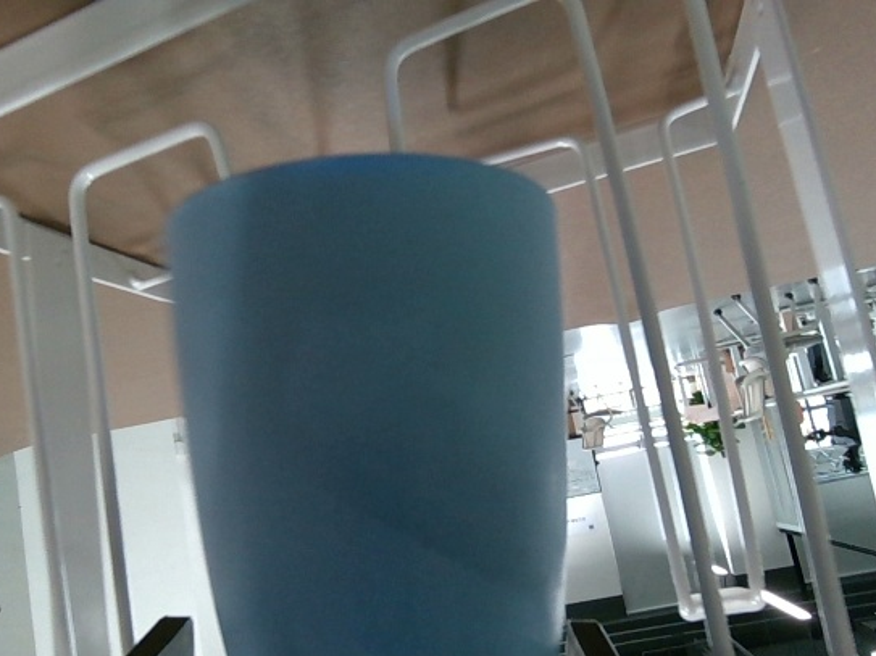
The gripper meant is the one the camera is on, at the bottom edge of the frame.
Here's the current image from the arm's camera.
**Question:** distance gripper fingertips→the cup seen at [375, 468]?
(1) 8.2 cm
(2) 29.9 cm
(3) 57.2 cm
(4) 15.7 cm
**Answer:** (1)

